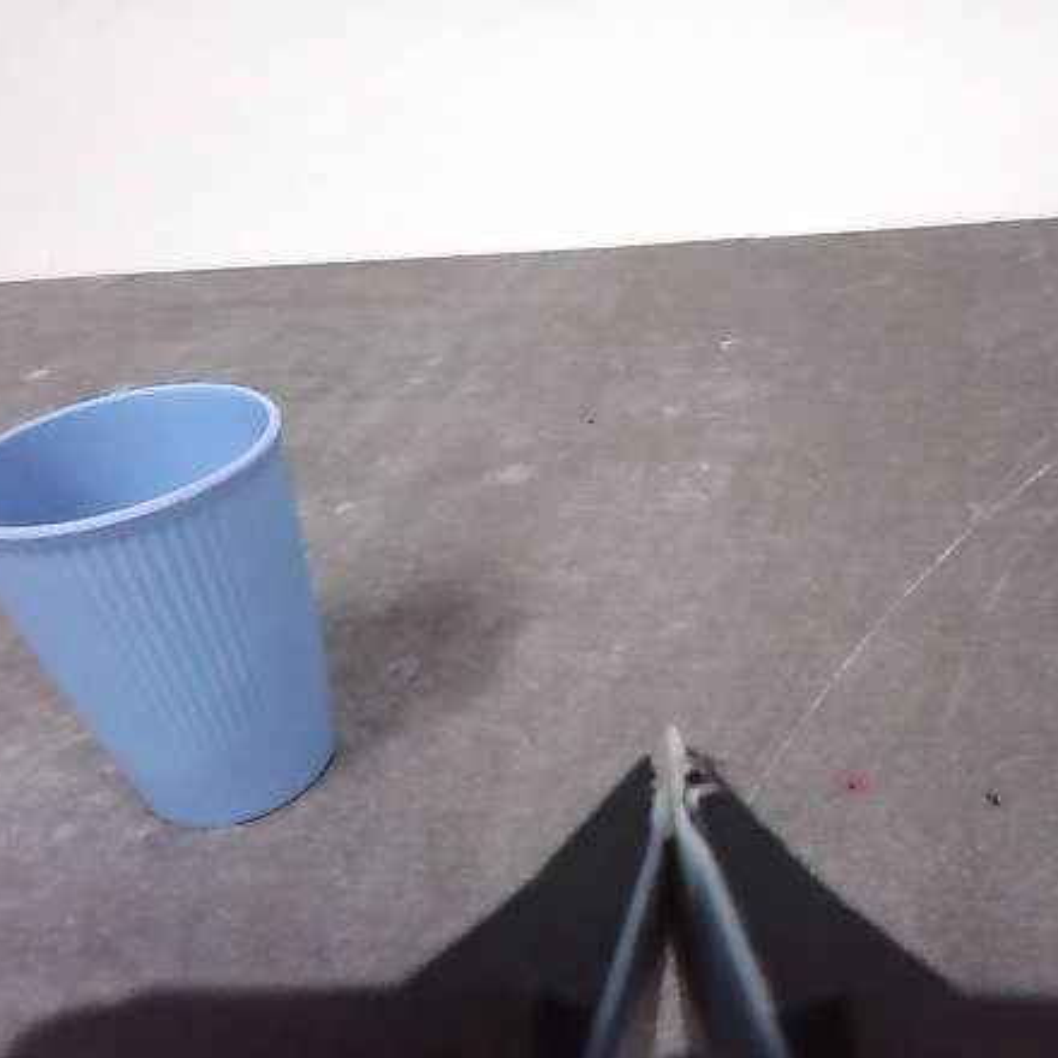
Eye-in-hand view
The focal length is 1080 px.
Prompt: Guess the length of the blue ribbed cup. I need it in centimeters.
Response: 11.9 centimeters

